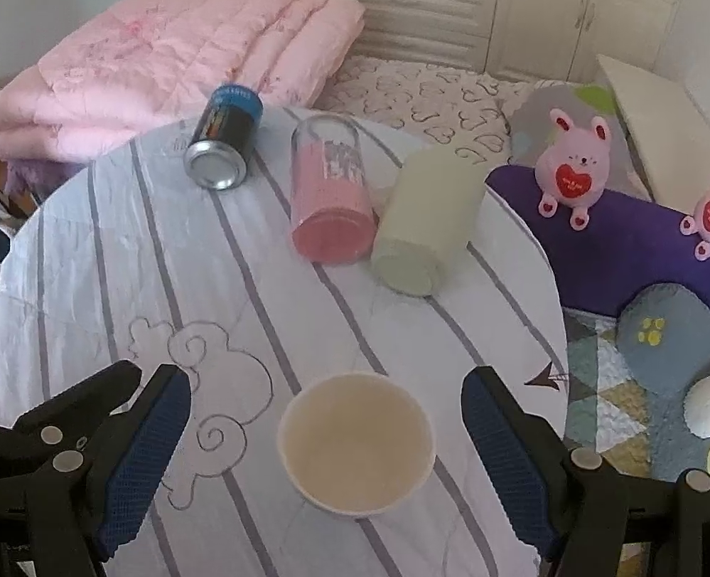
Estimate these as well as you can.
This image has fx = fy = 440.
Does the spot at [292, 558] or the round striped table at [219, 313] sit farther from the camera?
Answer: round striped table at [219, 313]
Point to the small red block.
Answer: Not in view.
